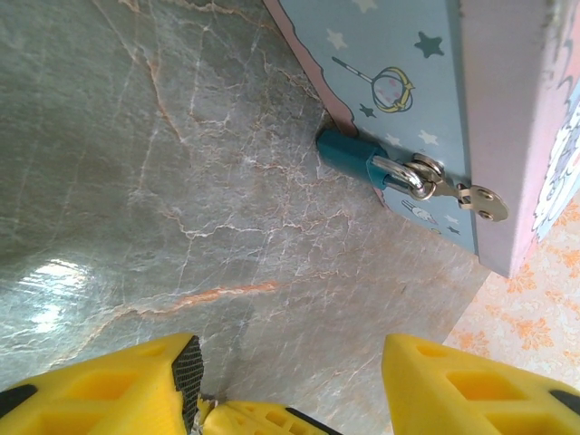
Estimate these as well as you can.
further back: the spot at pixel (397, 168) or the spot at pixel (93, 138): the spot at pixel (397, 168)
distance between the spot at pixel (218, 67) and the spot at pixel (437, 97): 5.9 cm
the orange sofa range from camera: orange sofa not found
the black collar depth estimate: no black collar in this image
